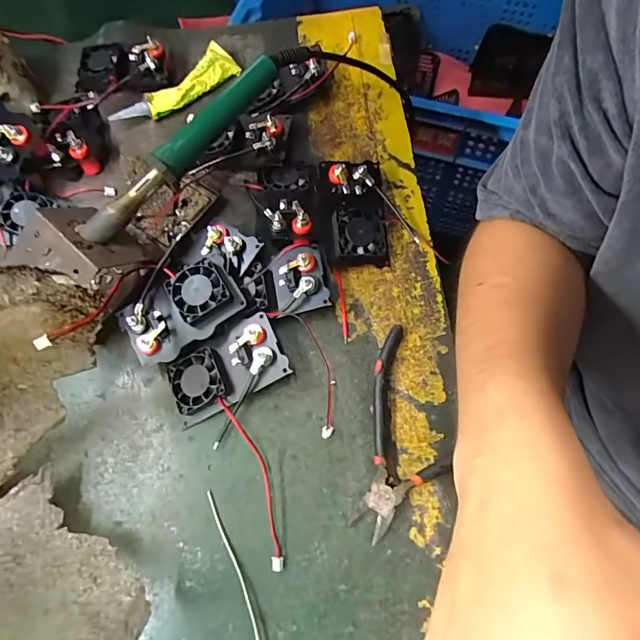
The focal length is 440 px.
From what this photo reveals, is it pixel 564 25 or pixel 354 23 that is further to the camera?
pixel 354 23

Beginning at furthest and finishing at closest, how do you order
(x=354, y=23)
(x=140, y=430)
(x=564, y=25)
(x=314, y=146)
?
(x=354, y=23) > (x=314, y=146) > (x=140, y=430) > (x=564, y=25)

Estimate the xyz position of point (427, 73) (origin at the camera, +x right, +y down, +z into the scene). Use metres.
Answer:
(0.193, -0.442, 0.784)

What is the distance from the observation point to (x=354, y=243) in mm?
354

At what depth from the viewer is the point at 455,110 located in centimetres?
55.7

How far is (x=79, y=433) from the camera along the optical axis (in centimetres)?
33.5

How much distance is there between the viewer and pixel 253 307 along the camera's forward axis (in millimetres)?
341

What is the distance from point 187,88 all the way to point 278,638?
46.0 centimetres

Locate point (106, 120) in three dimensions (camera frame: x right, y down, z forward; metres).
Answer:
(-0.208, -0.195, 0.427)

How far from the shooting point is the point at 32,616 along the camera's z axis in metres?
0.239

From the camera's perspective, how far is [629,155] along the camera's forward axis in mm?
229

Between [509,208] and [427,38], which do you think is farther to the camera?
[427,38]

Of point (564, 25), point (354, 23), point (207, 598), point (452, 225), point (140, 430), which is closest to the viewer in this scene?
point (564, 25)

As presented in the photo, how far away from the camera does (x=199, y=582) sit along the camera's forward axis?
0.976ft

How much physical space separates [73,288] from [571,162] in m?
0.302

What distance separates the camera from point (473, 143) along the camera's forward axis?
606 millimetres

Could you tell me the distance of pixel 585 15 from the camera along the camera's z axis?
0.221 meters

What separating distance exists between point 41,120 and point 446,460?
0.473m

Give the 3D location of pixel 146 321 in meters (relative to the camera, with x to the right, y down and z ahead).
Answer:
(-0.132, 0.001, 0.334)

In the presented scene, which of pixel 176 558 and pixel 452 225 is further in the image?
pixel 452 225

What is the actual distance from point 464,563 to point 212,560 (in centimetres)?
20.2

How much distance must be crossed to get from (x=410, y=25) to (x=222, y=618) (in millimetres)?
941
